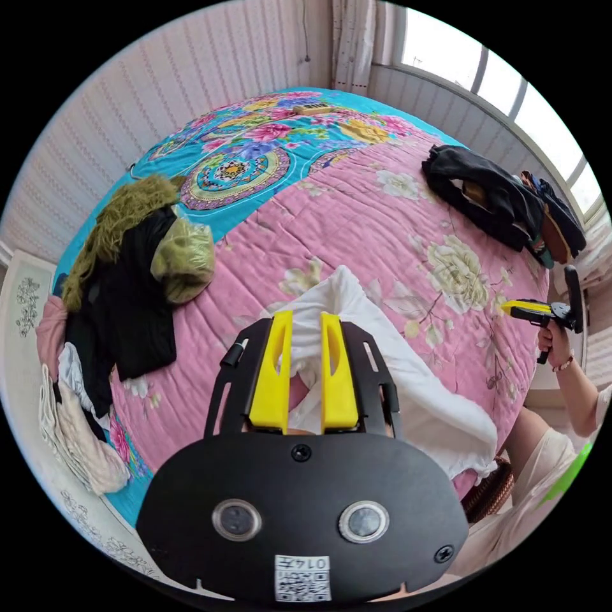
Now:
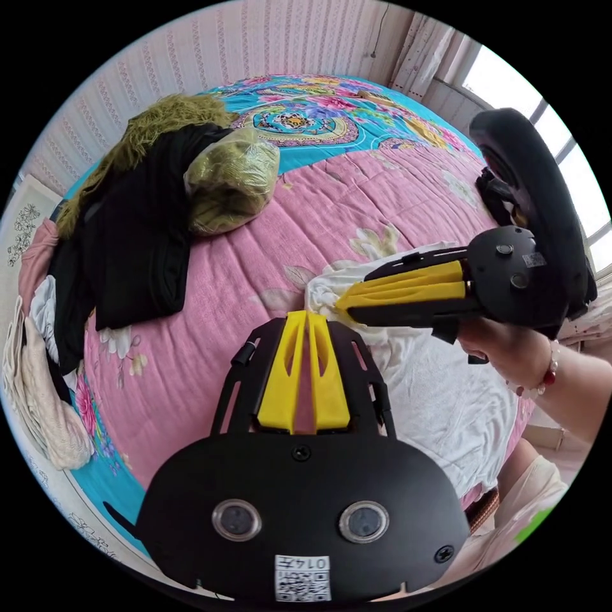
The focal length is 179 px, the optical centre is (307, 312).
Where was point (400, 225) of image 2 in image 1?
[323, 255]
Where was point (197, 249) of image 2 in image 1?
[177, 314]
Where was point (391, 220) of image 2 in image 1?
[315, 253]
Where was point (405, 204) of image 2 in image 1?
[330, 230]
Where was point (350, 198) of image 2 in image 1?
[278, 244]
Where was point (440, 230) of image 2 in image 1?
[367, 244]
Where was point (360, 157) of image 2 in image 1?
[287, 195]
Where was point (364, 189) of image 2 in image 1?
[290, 230]
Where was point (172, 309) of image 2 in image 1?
[169, 360]
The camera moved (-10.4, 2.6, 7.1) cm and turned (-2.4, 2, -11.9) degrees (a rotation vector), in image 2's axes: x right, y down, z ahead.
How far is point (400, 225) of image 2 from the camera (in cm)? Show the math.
In image 1: (323, 255)
Lens distortion: too large to triangulate
Depth ≈ 23.7 cm
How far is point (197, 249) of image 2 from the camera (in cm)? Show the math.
In image 1: (177, 314)
Lens distortion: too large to triangulate
Depth ≈ 21.1 cm
